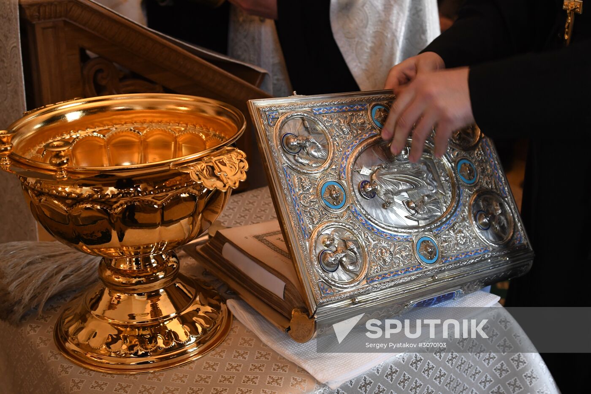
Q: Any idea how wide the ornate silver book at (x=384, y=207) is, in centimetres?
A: Around 26 cm, I'd say.
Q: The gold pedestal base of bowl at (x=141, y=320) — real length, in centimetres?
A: Estimated 21 cm.
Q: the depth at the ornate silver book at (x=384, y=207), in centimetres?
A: Depth: 104 cm.
